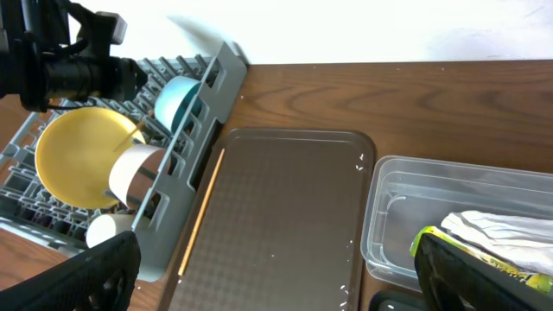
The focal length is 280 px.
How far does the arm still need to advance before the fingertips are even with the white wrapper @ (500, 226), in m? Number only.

0.198

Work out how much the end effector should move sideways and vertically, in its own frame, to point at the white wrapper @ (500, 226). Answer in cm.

27.1 right, then 14.7 down

